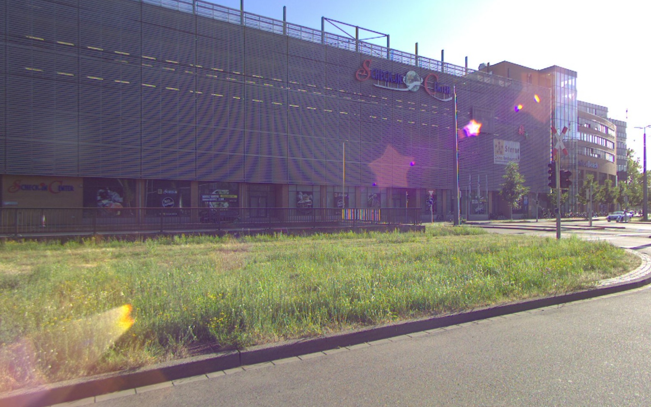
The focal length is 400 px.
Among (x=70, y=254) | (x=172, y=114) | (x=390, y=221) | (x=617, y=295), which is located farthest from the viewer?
(x=172, y=114)

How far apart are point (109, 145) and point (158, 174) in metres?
5.13

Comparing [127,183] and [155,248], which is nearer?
[155,248]

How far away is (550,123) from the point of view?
17.3 m

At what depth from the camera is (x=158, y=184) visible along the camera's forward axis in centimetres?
4241

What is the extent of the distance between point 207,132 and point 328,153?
601 inches

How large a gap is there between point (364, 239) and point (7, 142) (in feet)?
116

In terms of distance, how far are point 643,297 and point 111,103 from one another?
1716 inches

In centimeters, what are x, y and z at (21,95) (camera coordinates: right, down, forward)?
(-2704, -928, 3640)

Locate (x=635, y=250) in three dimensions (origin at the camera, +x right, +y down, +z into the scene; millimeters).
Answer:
(9987, 1450, 12856)

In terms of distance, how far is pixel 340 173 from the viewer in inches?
2072

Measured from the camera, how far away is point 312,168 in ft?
168

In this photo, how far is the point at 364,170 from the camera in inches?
2150

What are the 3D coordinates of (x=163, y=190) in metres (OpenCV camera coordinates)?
(-16.95, -1.30, 42.69)

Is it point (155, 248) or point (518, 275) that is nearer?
point (518, 275)

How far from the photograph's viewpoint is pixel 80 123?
38538mm

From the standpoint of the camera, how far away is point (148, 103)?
41.5 metres

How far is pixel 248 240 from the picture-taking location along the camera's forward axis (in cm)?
1646

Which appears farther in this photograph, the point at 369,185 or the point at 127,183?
the point at 369,185

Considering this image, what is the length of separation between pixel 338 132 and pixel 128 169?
25.2 metres

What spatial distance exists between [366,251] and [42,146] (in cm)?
3768

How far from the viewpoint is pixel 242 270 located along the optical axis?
351 inches

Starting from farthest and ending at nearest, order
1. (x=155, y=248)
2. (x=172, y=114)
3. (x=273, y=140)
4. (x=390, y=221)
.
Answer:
(x=273, y=140), (x=172, y=114), (x=390, y=221), (x=155, y=248)
